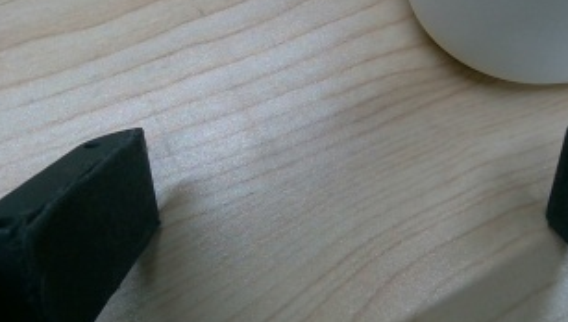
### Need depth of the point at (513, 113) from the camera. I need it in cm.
14 centimetres

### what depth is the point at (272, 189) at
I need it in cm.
13 centimetres

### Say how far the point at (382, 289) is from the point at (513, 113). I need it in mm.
78 millimetres

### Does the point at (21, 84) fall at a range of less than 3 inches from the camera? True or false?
false

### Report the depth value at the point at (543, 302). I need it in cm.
12 centimetres

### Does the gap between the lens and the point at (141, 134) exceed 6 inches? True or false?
false

